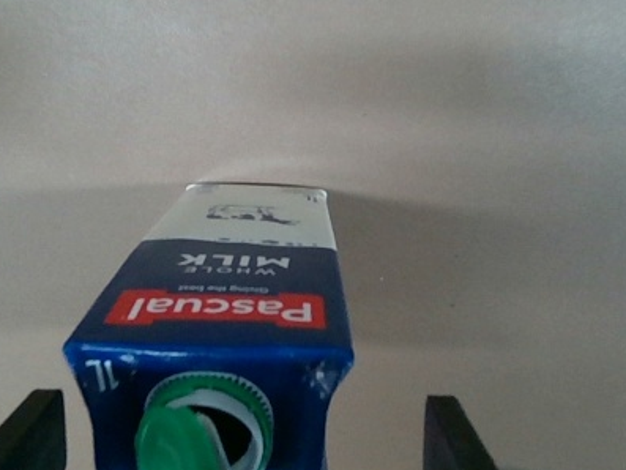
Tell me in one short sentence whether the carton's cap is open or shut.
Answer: The cap is flipped open.
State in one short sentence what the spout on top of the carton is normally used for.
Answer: It is used for pouring out the drink inside.
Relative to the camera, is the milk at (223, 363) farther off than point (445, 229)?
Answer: No.
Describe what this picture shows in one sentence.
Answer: A blue and white one-litre carton of Pascual whole milk with a green cap sits on a plain light-coloured surface, with dark gripper fingers at the bottom edges of the view.
